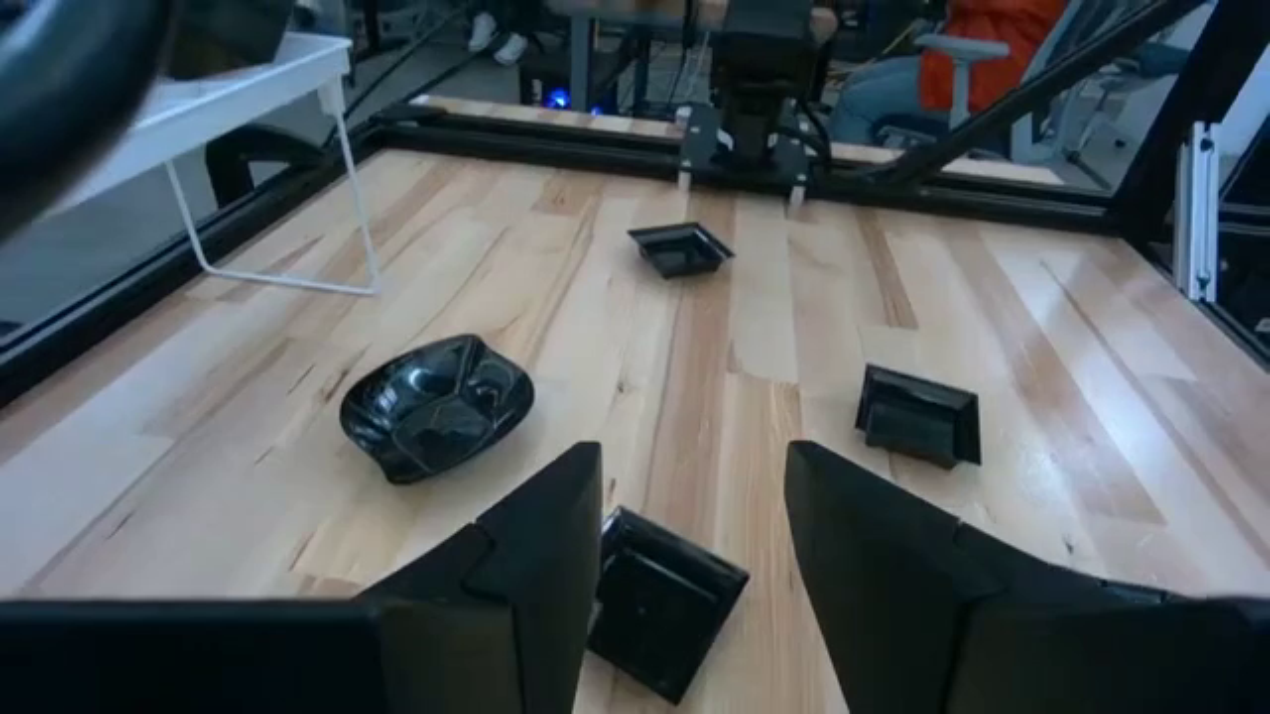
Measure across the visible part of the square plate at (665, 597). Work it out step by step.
Actual size ≈ 5.6 cm
Edge pixels: (613, 665), (684, 539)
Size in pixels = √((684 − 613)² + (665 − 539)²) = 145 px
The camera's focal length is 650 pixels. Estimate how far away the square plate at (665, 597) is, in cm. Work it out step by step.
Depth = focal length × actual size / size in pixels = 650 × 5.6 / 145 = 25.1 cm
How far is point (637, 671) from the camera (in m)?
0.228
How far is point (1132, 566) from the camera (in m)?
0.291
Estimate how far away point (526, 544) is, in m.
0.069
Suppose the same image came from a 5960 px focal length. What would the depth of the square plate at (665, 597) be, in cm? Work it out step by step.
Depth = focal length × actual size / size in pixels = 5960 × 5.6 / 145 = 230.2 cm
